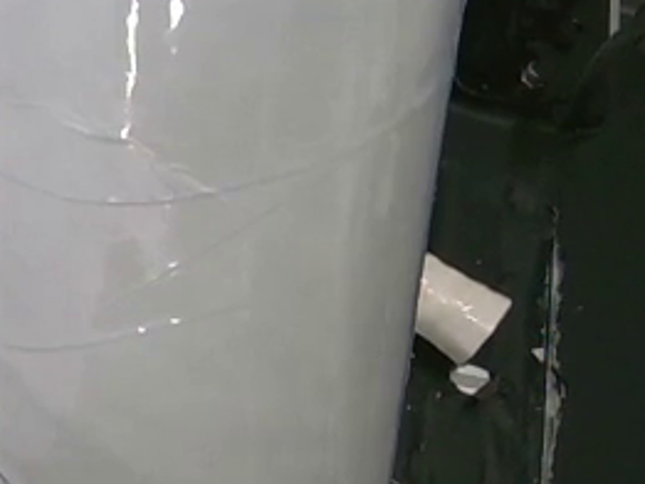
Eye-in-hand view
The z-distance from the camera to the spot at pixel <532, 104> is 45.0 centimetres.
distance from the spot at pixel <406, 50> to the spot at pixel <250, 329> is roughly 3.0 centimetres
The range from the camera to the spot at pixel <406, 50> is 9.5 centimetres.
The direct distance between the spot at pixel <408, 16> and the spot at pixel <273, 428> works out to 4.0 centimetres.
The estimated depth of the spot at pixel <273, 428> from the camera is 9.2 centimetres.
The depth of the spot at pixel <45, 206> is 8.9 centimetres.
